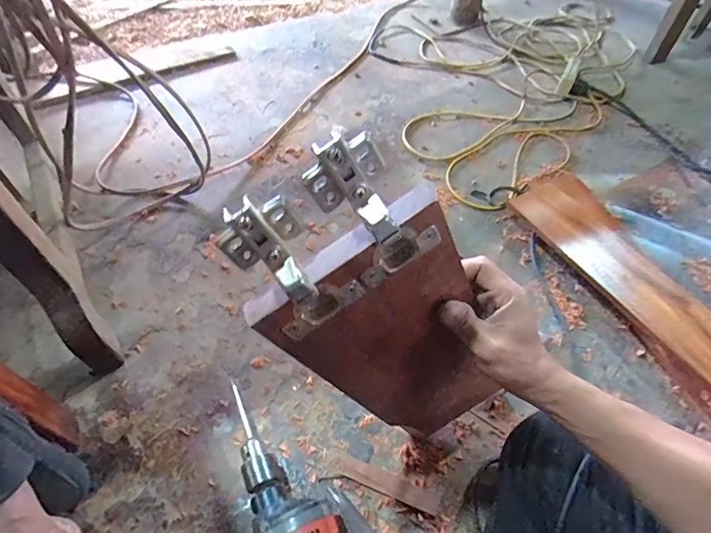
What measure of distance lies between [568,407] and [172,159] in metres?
0.877

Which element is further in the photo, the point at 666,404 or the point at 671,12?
the point at 671,12

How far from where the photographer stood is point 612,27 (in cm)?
139.0

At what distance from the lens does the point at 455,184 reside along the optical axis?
0.927 meters

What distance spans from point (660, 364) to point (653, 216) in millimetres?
349

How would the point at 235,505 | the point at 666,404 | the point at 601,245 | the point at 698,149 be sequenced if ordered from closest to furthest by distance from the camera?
1. the point at 235,505
2. the point at 666,404
3. the point at 601,245
4. the point at 698,149

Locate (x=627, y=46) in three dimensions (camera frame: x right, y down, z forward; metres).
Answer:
(0.855, -0.693, 1.380)

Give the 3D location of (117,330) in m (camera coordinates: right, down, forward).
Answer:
(-0.376, 0.100, 0.694)

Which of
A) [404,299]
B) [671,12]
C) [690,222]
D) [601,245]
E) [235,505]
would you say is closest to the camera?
[404,299]

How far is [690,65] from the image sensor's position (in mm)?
1229

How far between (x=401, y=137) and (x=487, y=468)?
713mm

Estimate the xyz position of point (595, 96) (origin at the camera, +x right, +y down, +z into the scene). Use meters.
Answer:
(0.616, -0.438, 1.129)

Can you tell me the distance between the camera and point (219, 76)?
114.0cm

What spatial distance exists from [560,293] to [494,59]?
805 millimetres

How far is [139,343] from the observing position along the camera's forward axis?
68.9 centimetres

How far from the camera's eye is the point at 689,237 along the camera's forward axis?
864 mm

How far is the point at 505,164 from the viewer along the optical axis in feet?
3.202

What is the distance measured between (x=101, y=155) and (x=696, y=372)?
1.179 metres

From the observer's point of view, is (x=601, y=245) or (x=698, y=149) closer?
(x=601, y=245)

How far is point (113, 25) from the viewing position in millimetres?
1718

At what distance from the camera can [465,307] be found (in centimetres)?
37.7

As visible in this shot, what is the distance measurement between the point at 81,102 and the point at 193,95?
26.9 cm

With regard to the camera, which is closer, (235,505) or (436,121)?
(235,505)
